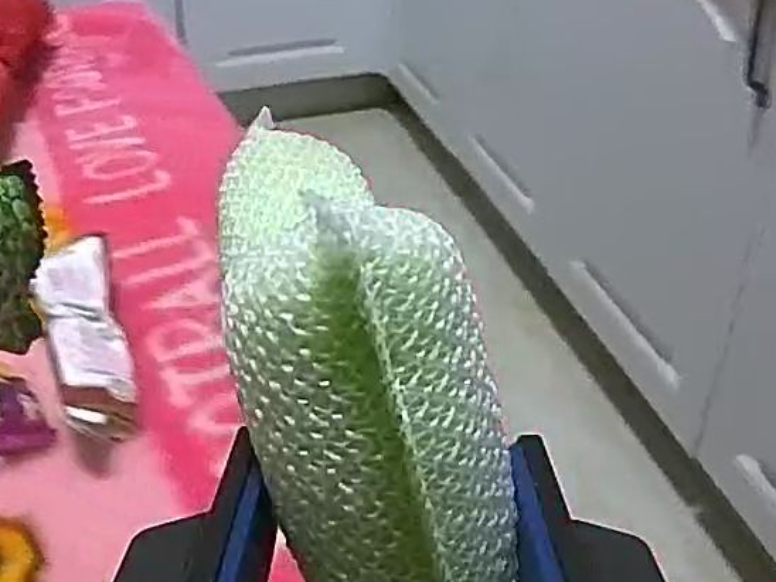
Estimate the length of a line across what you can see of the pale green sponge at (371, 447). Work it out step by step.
True span ≈ 2.8 cm
Edge pixels: (263, 471), (500, 419)
Apparent span = √((500 − 263)² + (471 − 419)²) = 243 px
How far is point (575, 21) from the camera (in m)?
1.030
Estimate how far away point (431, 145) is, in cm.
180.8
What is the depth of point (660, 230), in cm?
93.3
